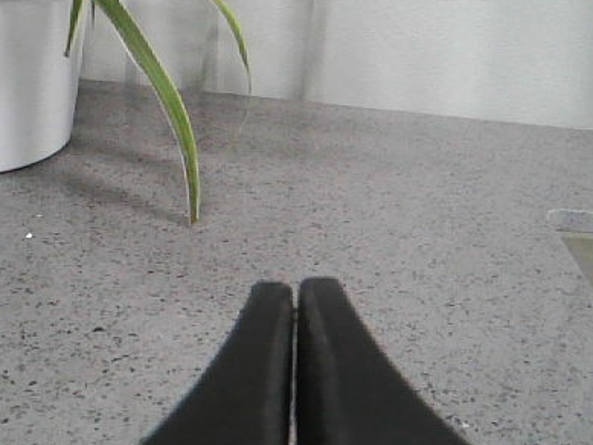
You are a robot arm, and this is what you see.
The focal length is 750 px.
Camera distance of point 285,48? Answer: 64 centimeters
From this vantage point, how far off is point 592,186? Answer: 54 centimeters
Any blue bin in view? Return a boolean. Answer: false
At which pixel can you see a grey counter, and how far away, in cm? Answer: 406,250, 42 centimeters
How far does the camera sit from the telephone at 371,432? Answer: no telephone visible
